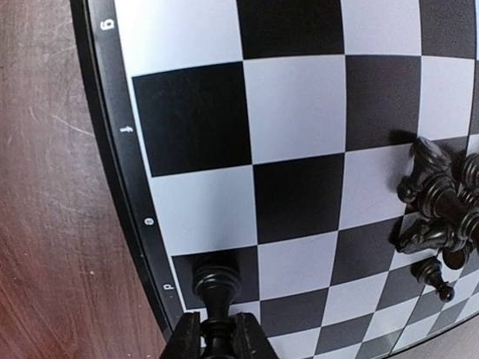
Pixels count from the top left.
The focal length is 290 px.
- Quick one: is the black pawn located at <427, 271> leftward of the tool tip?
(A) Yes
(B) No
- B
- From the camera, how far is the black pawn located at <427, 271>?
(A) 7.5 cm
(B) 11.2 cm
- B
